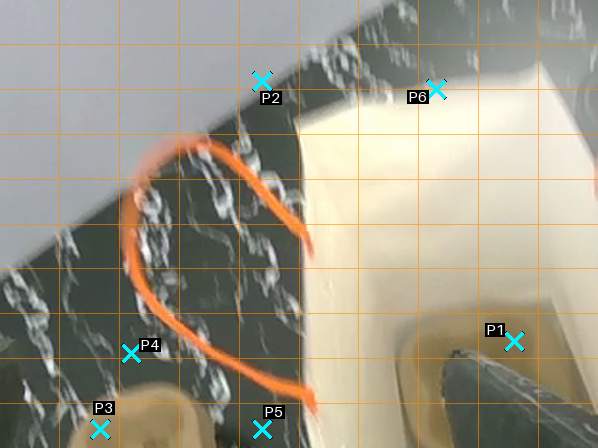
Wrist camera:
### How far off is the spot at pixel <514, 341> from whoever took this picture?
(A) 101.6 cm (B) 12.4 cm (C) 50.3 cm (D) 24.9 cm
(C)

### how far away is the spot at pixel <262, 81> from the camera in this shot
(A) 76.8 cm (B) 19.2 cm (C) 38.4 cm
(A)

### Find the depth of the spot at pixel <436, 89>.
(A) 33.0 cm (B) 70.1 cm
(B)

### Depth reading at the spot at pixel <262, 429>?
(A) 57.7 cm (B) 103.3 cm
(A)

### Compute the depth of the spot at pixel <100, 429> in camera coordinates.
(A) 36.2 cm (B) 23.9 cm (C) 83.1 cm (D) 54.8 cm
(D)

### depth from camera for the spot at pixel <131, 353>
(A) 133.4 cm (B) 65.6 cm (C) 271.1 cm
(B)

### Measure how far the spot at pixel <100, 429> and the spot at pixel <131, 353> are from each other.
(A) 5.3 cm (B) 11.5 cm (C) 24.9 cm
(B)

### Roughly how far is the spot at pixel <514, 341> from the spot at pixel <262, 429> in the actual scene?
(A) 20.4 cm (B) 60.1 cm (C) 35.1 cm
(A)

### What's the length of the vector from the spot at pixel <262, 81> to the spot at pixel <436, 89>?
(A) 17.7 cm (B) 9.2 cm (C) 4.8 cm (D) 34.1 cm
(A)

